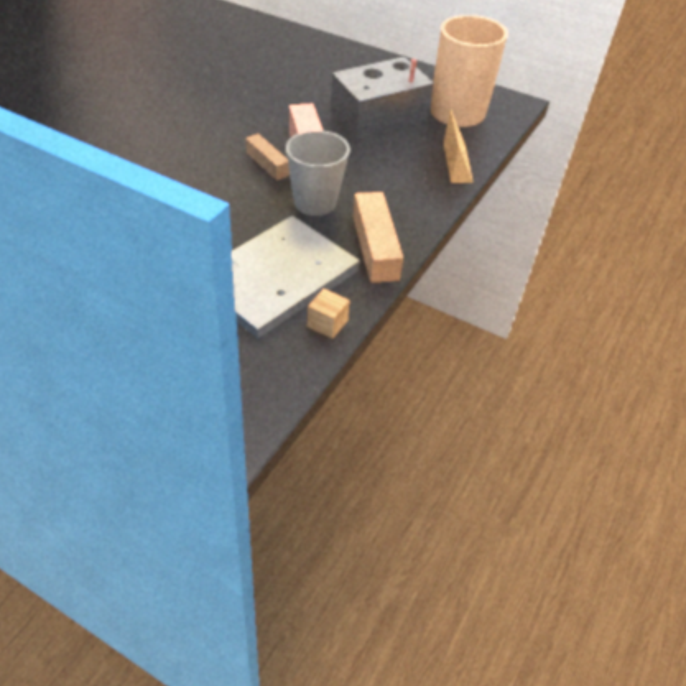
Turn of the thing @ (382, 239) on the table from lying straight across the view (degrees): 81°
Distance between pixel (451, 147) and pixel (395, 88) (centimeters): 12.9 cm
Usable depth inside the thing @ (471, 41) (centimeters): 12.6 cm
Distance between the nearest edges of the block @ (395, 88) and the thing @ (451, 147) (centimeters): 6.3 cm
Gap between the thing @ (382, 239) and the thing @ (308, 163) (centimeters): 2.4 cm
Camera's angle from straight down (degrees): 43°
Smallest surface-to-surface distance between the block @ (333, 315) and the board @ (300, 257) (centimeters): 1.7 cm
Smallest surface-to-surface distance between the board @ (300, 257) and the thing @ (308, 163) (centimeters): 2.9 cm
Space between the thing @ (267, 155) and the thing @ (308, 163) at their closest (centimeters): 3.8 cm
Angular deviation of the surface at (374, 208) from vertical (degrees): 90°
